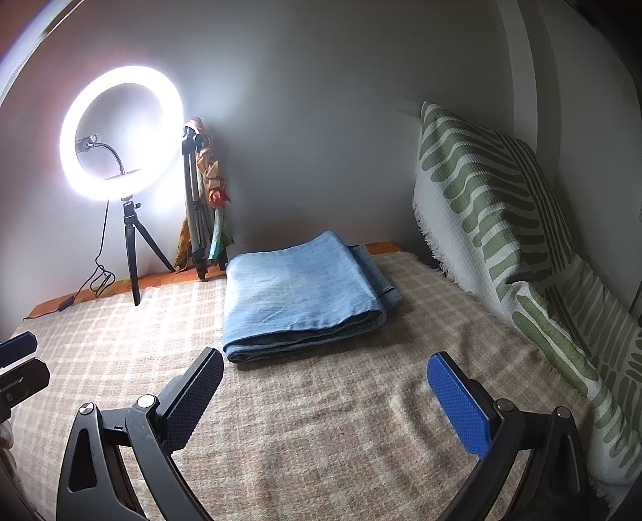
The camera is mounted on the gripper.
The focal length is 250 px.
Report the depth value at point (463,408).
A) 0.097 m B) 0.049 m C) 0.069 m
C
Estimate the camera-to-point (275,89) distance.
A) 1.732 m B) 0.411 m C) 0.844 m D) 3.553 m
B
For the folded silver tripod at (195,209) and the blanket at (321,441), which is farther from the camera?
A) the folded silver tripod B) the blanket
A
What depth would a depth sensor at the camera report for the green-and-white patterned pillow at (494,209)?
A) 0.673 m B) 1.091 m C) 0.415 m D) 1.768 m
C
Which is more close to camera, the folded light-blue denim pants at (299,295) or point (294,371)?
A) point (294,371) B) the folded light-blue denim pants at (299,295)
A
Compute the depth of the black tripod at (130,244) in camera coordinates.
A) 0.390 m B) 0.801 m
A
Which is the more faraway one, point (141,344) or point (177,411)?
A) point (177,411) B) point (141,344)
B
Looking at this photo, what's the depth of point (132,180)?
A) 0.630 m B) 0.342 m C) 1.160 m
B
